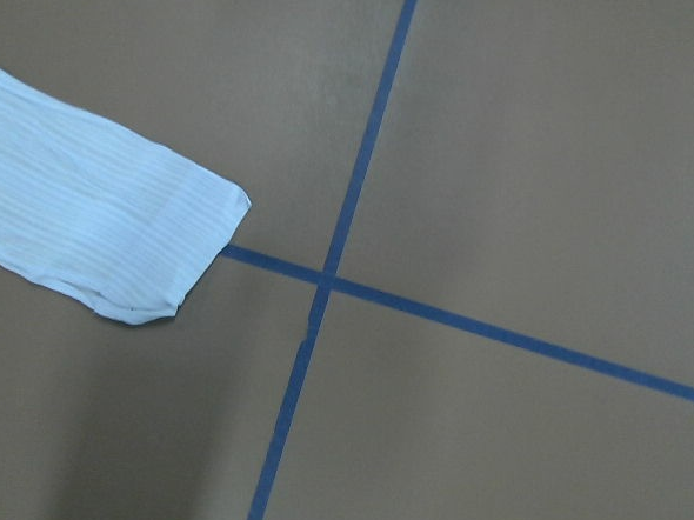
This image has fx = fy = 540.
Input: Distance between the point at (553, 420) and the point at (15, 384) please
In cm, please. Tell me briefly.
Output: My estimate is 36.6 cm.
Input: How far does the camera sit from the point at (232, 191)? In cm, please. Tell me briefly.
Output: Estimated at 38.9 cm.
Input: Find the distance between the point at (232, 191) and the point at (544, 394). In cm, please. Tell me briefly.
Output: Close to 26.9 cm.
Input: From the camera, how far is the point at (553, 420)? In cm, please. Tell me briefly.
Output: It's roughly 39.4 cm from the lens.
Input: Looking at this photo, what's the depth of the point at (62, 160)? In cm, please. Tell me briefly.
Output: 37.8 cm.
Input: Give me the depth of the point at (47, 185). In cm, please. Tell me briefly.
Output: 37.3 cm from the camera.
